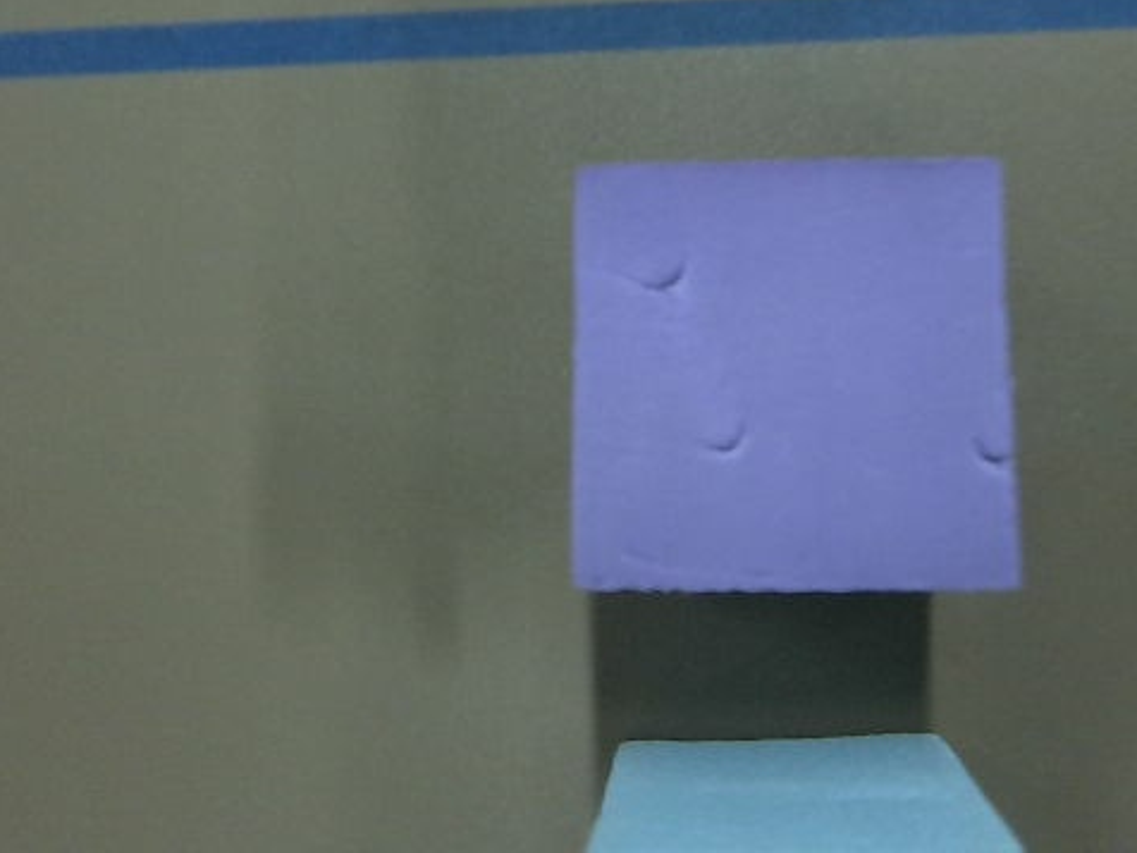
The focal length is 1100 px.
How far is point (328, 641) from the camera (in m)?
0.215
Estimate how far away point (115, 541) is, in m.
0.220
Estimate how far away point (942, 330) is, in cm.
15.5
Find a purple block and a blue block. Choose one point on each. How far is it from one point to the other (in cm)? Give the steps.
Purple block: pixel (796, 385), depth ≈ 15.5 cm
Blue block: pixel (827, 794), depth ≈ 17.6 cm
Gap in the image plane ≈ 6.8 cm
Depth gap = 17.6 − 15.5 = 2.1 cm
Straight-line distance = √(gap in the image plane² + depth gap²) = √(6.8² + 2.1²) = 7.1 cm
